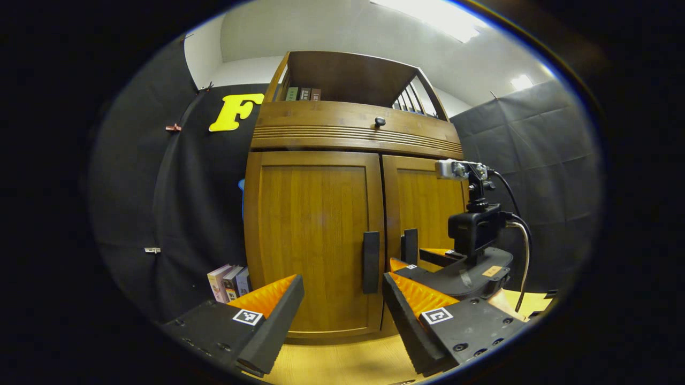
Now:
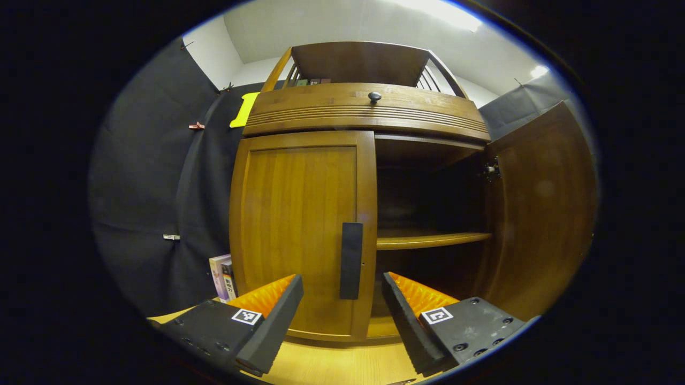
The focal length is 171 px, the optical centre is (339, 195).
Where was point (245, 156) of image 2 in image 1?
[257, 171]
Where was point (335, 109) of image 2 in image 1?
[345, 130]
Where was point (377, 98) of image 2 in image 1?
[381, 123]
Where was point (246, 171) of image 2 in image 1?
[260, 187]
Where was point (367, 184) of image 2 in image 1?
[376, 200]
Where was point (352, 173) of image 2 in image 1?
[363, 191]
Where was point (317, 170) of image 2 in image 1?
[333, 188]
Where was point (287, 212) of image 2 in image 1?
[307, 226]
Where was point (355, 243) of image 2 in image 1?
[373, 248]
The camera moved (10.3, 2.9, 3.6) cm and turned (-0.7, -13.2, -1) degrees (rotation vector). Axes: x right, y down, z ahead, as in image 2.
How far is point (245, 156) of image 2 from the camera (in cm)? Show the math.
Same point in image 1: (257, 171)
Lens distortion: too large to triangulate
Depth by eye: about 30.2 cm
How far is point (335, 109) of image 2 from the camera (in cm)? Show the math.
Same point in image 1: (345, 130)
Lens distortion: too large to triangulate
Depth by eye: about 30.2 cm
